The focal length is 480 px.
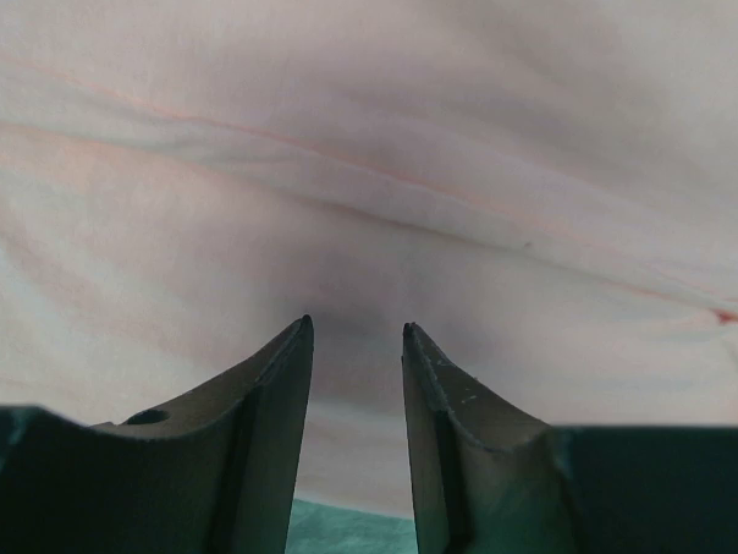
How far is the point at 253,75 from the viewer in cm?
12.7

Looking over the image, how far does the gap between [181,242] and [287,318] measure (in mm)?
41

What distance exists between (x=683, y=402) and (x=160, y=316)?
0.717 feet

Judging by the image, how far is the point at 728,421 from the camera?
220mm

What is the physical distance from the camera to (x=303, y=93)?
0.13 metres

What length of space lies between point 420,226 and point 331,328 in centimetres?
4.5

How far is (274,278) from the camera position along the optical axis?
151mm

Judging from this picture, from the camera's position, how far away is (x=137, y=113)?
0.413 ft

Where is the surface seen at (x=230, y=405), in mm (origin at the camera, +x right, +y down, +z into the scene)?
(-23, 22, 81)

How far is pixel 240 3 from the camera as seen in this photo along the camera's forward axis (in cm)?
12.0

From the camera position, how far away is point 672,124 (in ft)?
0.51

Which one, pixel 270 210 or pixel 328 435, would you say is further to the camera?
pixel 328 435

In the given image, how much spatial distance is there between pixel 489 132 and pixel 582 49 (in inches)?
1.42

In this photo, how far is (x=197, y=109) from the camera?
0.13 m

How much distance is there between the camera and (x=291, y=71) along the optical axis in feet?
0.42

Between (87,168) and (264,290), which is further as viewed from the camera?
(264,290)

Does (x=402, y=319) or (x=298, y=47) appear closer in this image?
(x=298, y=47)

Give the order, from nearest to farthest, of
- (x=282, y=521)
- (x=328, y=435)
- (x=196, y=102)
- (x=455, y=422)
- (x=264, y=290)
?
(x=455, y=422) → (x=282, y=521) → (x=196, y=102) → (x=264, y=290) → (x=328, y=435)

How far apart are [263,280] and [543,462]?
0.12m

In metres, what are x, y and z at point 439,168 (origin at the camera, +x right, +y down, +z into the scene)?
(0.022, -0.033, 0.147)

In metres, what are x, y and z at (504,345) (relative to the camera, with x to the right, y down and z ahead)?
(0.051, 0.026, 0.178)

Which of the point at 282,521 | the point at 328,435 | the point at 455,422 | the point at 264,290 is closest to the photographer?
the point at 455,422

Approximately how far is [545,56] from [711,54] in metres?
0.06
